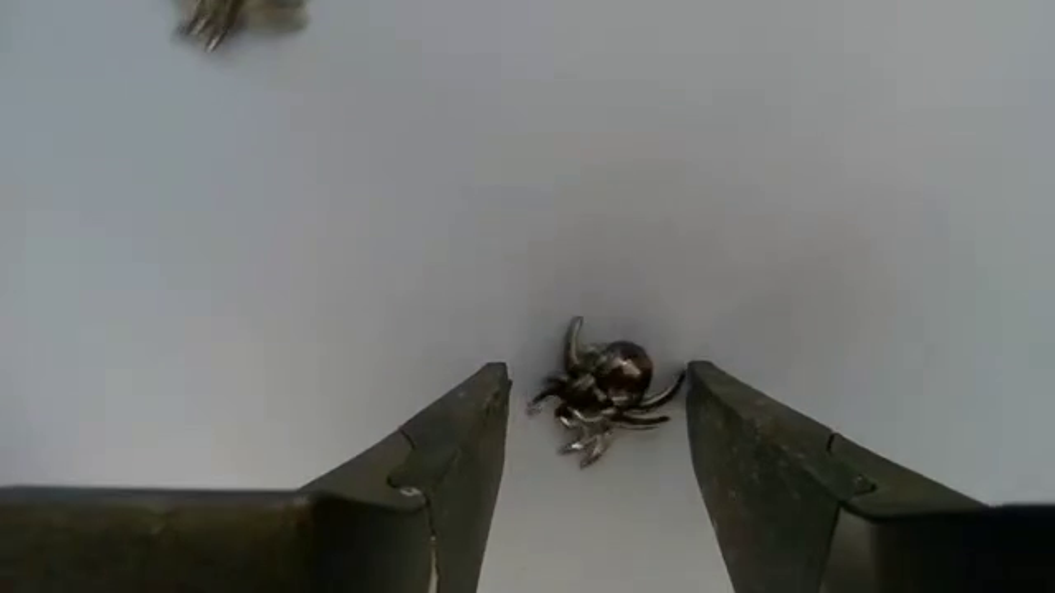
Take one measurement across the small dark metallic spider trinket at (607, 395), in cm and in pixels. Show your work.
Real size ≈ 2.6 cm
Endpoints: (579, 452), (633, 343)
Size in pixels = √((633 − 579)² + (452 − 343)²) = 122 px
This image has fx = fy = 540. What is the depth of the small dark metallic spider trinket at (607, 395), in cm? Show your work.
Depth = focal length × real size / size in pixels = 540 × 2.6 / 122 = 11.5 cm
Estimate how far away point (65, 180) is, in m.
0.122
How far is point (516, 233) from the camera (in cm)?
11.0
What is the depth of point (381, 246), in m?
0.114
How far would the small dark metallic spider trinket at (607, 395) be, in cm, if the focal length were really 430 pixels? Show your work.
Depth = focal length × real size / size in pixels = 430 × 2.6 / 122 = 9.2 cm
